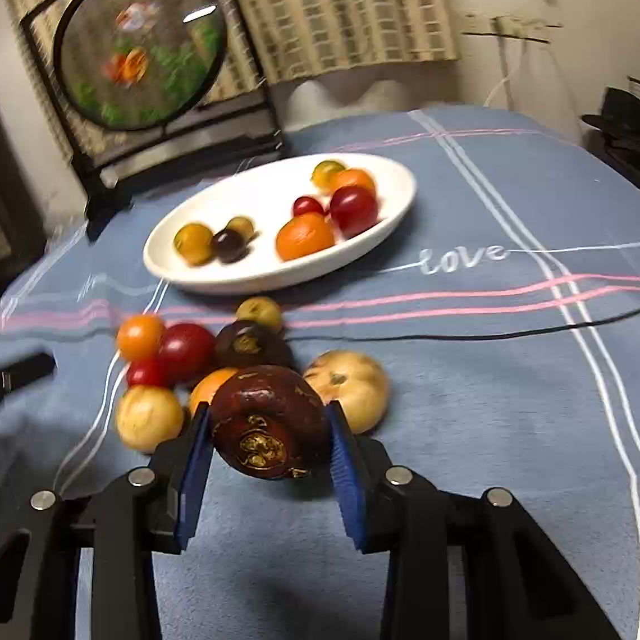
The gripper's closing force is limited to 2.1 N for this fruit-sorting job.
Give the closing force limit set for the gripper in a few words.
2.1 N

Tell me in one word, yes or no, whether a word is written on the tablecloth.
Yes

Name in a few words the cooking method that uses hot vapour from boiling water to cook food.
Steaming

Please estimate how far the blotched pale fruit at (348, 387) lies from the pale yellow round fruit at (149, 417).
0.098 m

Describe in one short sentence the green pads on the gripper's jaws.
The pads on the gripper's jaws are blue, not green.

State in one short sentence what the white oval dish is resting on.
The white oval dish is on the table covered with a blue cloth.

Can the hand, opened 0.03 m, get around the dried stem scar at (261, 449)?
Yep

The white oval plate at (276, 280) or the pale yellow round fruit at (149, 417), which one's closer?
The pale yellow round fruit

